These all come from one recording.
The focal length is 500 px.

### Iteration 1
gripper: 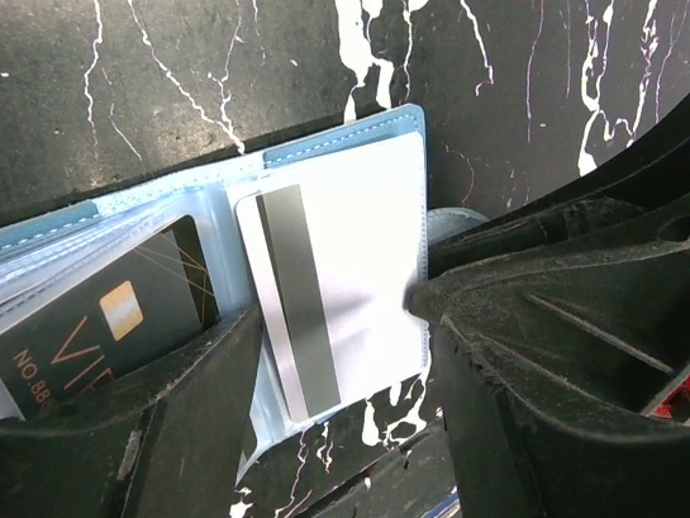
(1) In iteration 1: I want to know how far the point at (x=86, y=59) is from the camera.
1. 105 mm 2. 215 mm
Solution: 1. 105 mm

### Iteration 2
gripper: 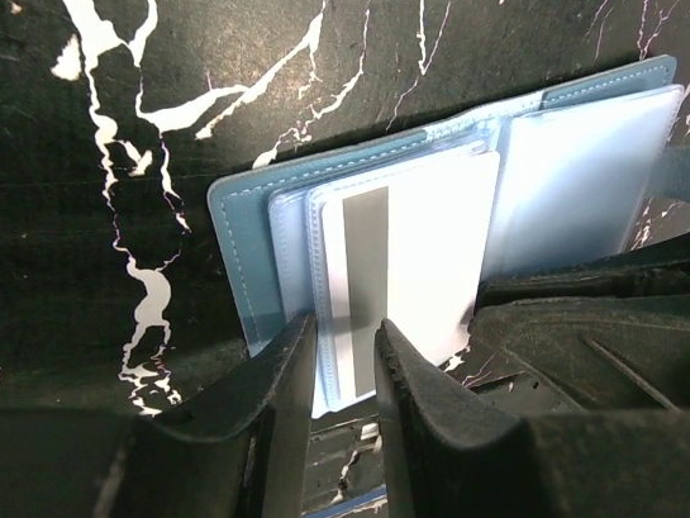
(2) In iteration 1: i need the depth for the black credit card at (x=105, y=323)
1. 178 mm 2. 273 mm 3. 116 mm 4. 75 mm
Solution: 3. 116 mm
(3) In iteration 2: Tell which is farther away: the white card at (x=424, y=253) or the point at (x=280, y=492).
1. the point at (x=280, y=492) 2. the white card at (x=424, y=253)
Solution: 2. the white card at (x=424, y=253)
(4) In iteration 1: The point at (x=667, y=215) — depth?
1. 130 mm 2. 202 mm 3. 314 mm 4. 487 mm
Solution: 1. 130 mm
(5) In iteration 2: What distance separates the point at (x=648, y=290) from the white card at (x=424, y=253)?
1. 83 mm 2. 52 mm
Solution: 1. 83 mm
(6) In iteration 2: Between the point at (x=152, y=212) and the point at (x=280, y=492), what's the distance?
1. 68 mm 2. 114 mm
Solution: 1. 68 mm
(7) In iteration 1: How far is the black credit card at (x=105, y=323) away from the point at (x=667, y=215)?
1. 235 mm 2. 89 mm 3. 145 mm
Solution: 3. 145 mm
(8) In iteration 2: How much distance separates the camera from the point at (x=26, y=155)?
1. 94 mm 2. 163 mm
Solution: 1. 94 mm
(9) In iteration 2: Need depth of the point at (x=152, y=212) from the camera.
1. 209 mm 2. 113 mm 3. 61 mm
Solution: 2. 113 mm
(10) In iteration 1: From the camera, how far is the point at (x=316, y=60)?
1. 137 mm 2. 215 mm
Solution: 1. 137 mm
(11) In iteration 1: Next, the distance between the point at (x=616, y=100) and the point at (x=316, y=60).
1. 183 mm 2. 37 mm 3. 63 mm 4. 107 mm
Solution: 1. 183 mm
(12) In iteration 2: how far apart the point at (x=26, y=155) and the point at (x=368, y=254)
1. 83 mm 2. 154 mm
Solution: 1. 83 mm
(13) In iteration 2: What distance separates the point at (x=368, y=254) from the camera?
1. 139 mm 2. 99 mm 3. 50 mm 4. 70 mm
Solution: 1. 139 mm
